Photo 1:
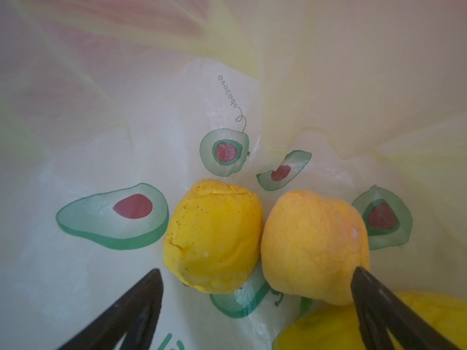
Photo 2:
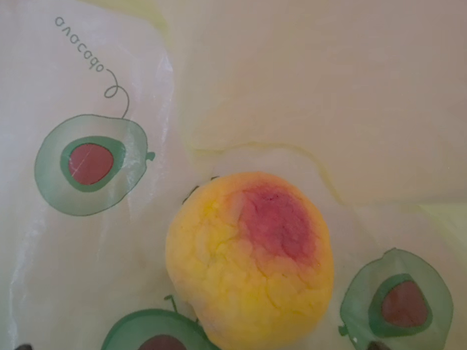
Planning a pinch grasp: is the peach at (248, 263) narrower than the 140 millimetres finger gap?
Yes
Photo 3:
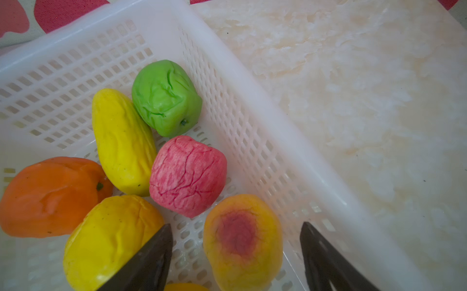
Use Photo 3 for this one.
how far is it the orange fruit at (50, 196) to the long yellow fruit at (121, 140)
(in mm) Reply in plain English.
I get 65 millimetres.
